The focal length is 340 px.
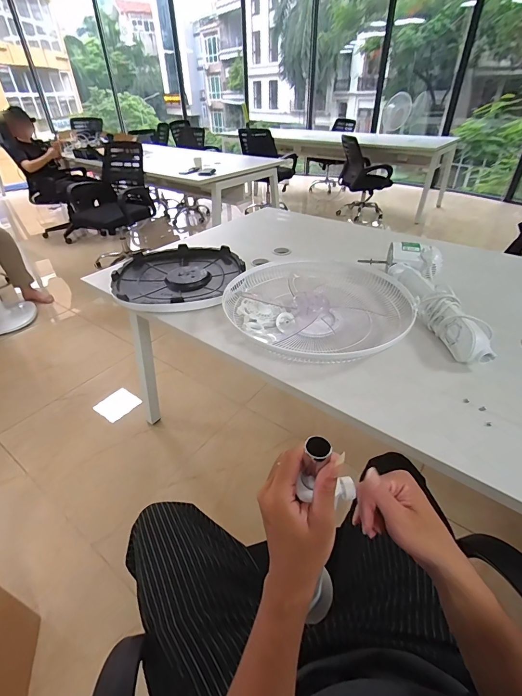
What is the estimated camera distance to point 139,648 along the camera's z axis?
46.9 centimetres

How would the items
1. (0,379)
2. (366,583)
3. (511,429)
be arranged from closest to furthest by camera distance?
1. (366,583)
2. (511,429)
3. (0,379)

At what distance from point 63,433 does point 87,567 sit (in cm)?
70.9

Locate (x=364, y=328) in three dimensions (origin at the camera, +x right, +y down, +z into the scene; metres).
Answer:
(0.252, -0.046, 0.823)

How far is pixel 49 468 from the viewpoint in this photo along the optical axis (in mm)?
1475

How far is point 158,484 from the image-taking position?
4.641 feet

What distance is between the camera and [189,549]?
0.584 meters

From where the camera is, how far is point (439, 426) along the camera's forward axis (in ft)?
1.899

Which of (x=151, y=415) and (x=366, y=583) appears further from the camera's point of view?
(x=151, y=415)

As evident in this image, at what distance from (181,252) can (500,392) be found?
1030 mm

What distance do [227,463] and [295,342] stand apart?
822mm

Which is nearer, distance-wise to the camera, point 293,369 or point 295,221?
point 293,369

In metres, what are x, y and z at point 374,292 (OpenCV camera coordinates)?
(0.316, -0.153, 0.935)

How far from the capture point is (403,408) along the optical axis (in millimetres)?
618

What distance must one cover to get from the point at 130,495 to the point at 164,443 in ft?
0.853

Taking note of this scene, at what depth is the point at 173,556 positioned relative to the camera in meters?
0.567

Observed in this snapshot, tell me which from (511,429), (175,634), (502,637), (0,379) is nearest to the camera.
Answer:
(502,637)

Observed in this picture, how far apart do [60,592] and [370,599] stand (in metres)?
1.082

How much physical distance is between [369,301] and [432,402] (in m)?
0.369

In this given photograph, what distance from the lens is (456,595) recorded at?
0.332 m

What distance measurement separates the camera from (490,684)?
1.072 feet

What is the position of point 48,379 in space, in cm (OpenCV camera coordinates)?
(-129.0, 19.2, 204.7)

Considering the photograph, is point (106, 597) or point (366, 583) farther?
point (106, 597)
